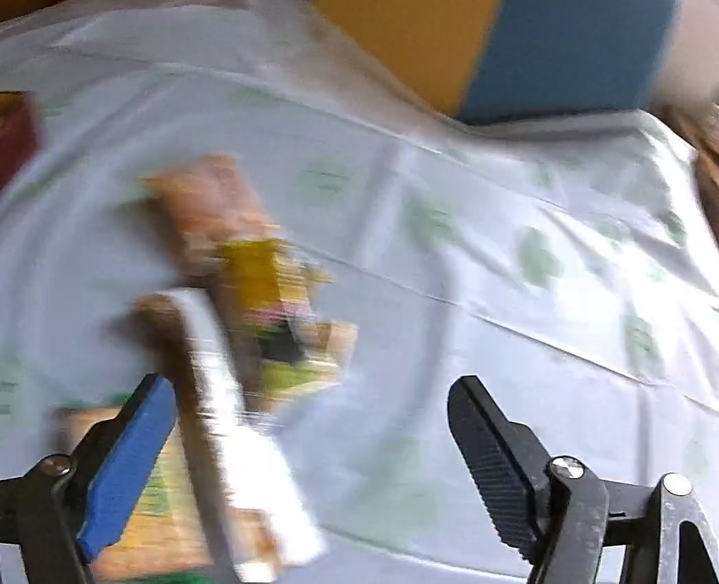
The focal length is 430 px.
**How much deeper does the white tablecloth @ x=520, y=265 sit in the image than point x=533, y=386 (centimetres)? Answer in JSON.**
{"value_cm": 6.2}

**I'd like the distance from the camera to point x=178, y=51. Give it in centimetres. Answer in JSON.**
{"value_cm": 47.0}

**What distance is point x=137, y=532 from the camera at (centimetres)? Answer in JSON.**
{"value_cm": 14.3}

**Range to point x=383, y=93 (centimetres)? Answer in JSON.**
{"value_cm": 75.1}

